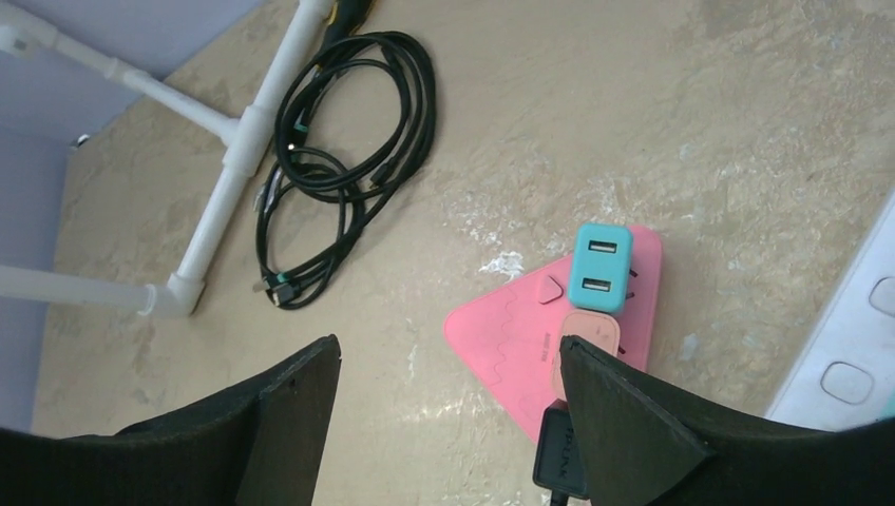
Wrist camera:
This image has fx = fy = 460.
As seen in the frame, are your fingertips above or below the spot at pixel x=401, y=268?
below
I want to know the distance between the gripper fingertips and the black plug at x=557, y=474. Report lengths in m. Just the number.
0.10
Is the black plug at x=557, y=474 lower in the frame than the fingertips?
yes
